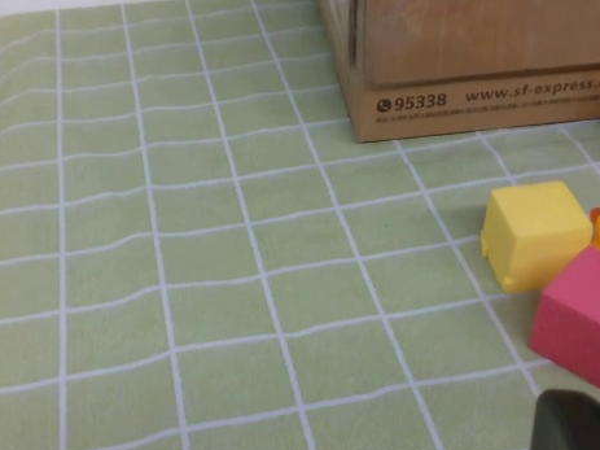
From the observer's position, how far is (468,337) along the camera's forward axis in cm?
36.2

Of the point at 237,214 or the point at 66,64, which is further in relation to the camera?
the point at 66,64

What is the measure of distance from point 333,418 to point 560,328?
0.339 ft

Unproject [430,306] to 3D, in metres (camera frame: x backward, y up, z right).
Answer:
(-0.379, -0.040, 0.063)

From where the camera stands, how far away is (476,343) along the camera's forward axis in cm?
36.0

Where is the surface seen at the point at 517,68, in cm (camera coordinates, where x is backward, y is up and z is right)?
(-45.9, 9.0, 12.5)

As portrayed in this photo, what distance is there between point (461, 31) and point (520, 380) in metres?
0.197

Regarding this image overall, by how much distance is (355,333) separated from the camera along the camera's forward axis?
0.365 meters

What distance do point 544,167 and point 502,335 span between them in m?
0.139

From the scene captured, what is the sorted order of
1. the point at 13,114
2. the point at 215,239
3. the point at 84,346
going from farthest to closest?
the point at 13,114, the point at 215,239, the point at 84,346

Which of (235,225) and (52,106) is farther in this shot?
(52,106)

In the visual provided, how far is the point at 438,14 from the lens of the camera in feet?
1.399

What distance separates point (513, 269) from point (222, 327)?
14.1 centimetres

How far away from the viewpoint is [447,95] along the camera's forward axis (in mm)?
469

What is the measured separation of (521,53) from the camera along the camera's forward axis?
1.483 ft

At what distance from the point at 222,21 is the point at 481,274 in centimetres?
33.7

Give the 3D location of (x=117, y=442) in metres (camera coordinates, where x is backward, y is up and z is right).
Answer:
(-0.321, -0.090, -0.076)

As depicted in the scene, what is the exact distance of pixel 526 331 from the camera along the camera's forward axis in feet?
1.196

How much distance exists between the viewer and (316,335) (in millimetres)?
365

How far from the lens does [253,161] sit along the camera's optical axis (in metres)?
0.478

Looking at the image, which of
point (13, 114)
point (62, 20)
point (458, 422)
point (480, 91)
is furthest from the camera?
point (62, 20)

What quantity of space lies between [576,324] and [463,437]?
0.217 ft
